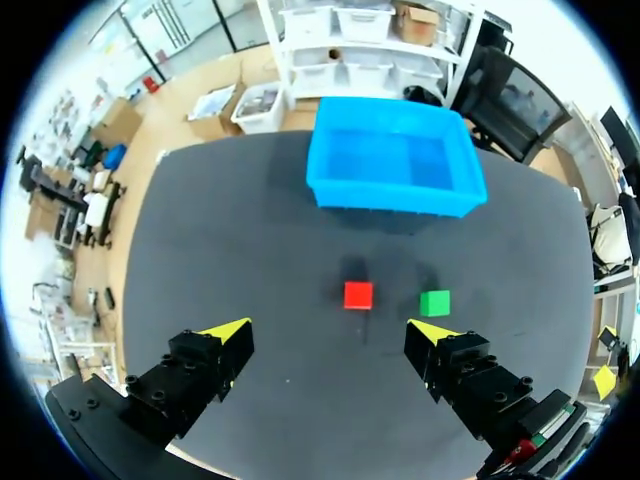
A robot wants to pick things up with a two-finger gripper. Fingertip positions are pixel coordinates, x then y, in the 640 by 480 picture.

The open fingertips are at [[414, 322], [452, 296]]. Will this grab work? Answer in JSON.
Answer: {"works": true}

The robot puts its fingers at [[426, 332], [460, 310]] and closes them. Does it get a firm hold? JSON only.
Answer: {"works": false, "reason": "slips"}

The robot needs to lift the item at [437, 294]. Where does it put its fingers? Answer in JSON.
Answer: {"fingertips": [[431, 284], [436, 321]]}

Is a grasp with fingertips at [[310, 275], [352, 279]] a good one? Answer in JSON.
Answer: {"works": false, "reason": "finger_hits_object"}

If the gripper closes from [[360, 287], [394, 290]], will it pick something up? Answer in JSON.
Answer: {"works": false, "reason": "finger_hits_object"}

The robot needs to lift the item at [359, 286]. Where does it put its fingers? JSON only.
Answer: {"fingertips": [[335, 293], [377, 297]]}

